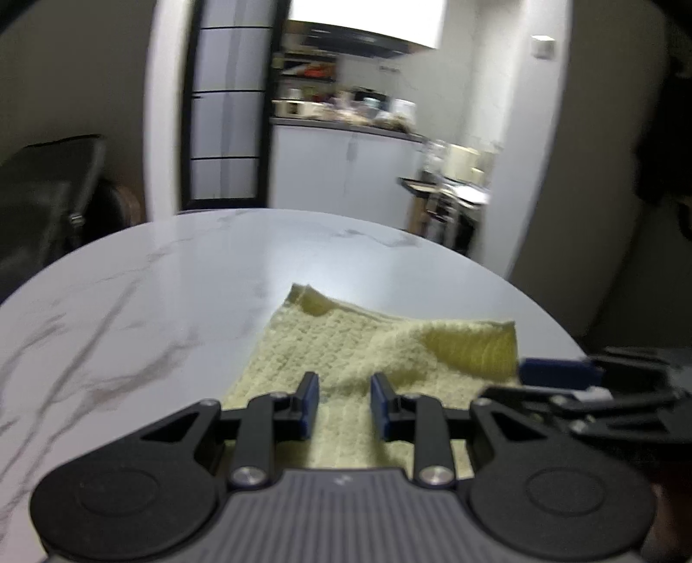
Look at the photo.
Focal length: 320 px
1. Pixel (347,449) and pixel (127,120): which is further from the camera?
pixel (127,120)
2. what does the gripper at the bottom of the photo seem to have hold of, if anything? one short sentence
it doesn't seem to be gripping anything, its two fingers are apart with a pale yellow cloth just beyond them.
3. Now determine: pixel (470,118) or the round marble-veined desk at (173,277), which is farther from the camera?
pixel (470,118)
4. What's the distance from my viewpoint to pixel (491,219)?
1104 millimeters
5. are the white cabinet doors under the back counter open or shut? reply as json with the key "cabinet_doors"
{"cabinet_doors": "shut"}
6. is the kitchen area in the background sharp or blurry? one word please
blurry
